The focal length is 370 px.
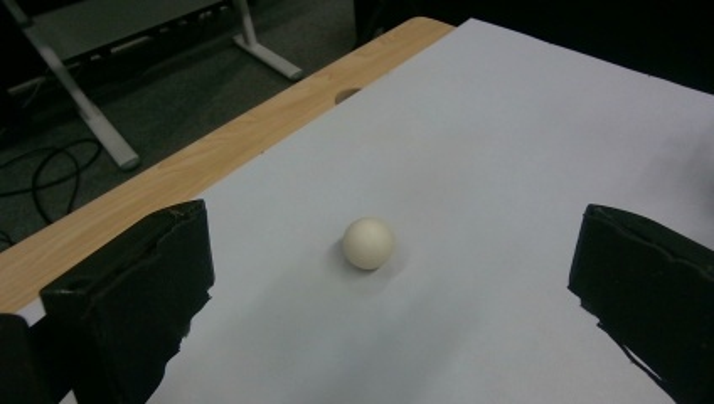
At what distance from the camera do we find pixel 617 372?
23.8 centimetres

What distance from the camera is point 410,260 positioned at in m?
0.299

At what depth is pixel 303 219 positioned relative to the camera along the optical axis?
0.329 metres

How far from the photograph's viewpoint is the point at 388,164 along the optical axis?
370 millimetres

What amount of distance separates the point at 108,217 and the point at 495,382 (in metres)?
0.379

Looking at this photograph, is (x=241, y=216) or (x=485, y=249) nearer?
(x=485, y=249)

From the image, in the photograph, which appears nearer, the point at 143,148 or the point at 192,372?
the point at 192,372

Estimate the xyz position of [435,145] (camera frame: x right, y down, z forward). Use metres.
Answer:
(0.082, -0.060, 0.384)

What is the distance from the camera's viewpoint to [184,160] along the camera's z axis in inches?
16.34

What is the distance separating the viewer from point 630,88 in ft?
1.424

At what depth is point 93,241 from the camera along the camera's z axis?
348 millimetres

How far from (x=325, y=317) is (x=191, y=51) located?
6.418ft

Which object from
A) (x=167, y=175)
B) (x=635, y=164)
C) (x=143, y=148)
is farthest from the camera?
(x=143, y=148)

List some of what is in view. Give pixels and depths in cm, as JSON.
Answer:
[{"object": "ball", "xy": [367, 244], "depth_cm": 27.1}]

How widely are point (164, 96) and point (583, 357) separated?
1778 millimetres

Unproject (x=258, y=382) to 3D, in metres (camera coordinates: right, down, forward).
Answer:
(-0.066, 0.121, 0.243)

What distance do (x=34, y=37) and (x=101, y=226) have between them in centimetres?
128.5

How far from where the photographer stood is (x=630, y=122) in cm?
39.6
